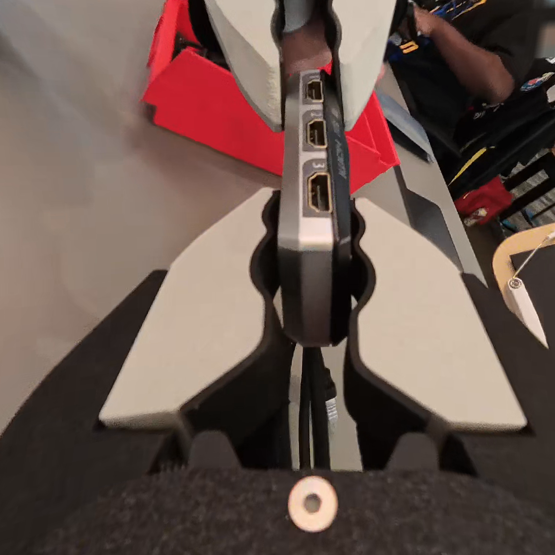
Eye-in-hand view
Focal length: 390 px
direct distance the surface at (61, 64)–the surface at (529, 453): 47.9 centimeters
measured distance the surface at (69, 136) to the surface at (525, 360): 39.2 centimeters
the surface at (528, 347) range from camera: 7.2 centimeters
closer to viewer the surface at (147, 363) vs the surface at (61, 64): The surface at (147, 363)
